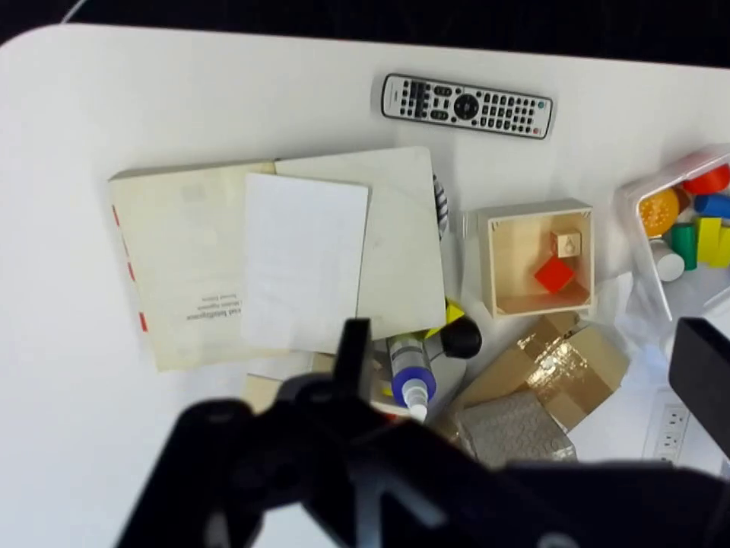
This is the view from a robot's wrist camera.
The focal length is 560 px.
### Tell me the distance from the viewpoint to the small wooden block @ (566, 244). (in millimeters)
Maybe 695 mm.

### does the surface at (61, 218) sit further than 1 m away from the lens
no

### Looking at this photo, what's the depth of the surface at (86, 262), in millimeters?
Depth: 726 mm.

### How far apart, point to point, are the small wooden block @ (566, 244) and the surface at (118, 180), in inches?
Straight line: 21.2 in.

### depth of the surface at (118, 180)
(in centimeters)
Depth: 65.5 cm.

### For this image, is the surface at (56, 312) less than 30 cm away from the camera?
no

